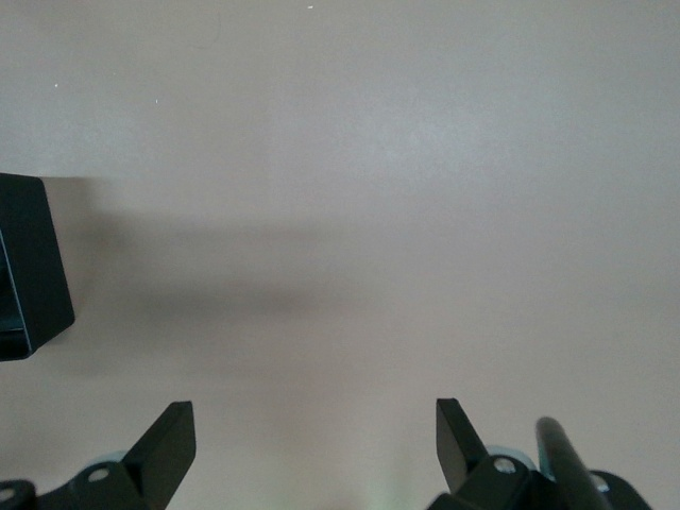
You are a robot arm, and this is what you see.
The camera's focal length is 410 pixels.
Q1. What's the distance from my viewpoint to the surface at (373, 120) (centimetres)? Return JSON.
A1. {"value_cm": 55.9}

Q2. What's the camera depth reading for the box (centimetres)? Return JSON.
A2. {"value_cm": 51.4}

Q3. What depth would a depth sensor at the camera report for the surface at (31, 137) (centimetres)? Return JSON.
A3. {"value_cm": 57.2}

